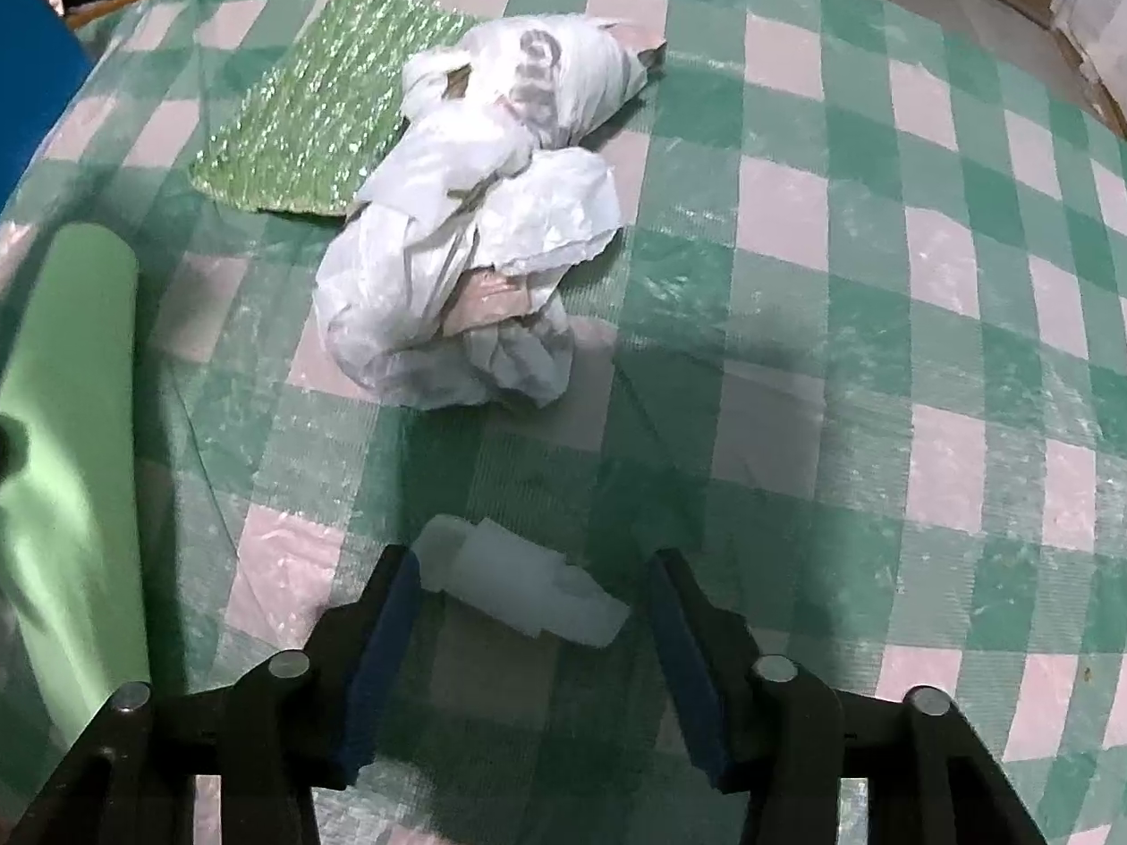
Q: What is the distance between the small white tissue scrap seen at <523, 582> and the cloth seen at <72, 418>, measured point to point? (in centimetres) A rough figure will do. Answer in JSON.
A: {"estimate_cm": 13}
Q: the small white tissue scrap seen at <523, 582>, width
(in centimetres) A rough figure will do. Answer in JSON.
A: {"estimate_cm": 2}
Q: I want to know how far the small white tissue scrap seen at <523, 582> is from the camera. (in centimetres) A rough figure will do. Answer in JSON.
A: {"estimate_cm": 13}
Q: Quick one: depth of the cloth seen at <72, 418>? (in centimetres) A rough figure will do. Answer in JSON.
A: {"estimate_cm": 11}
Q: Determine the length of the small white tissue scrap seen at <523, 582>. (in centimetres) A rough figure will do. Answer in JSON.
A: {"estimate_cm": 5}
